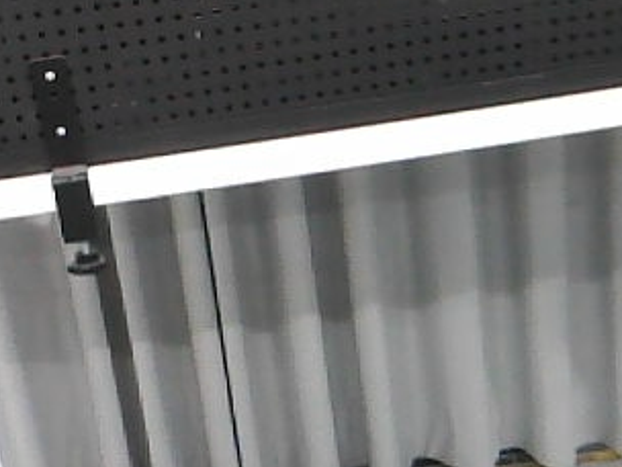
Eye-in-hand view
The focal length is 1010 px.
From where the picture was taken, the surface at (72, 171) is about 0.8 meters away.
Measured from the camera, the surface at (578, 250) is 1.7 meters away.
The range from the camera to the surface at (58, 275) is 1.6 meters.
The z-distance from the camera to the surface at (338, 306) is 1.7 meters.
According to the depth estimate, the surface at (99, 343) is 1.6 meters from the camera.
